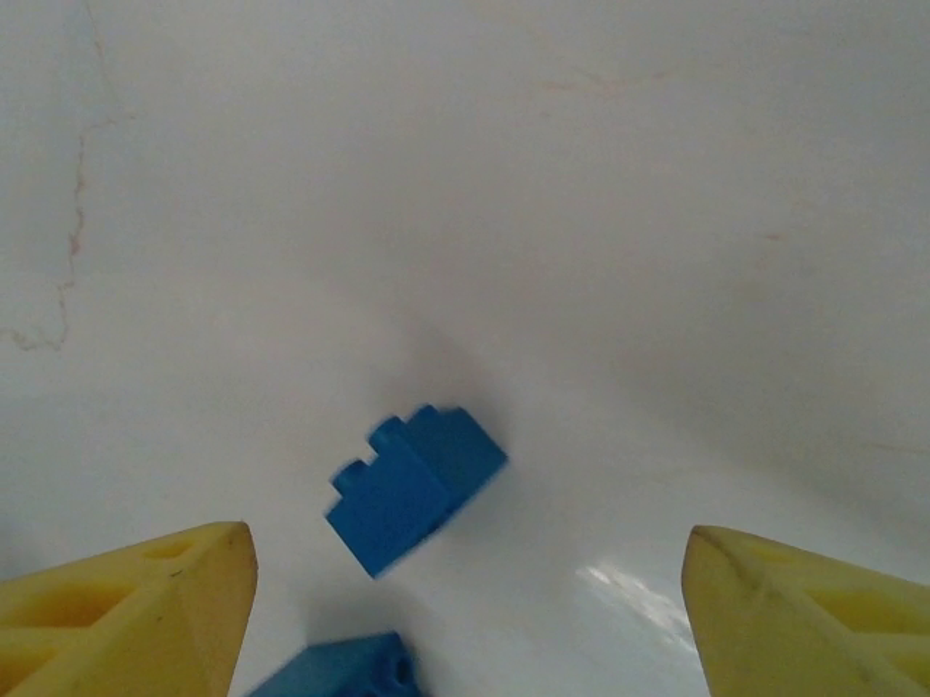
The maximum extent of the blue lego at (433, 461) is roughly 4cm.
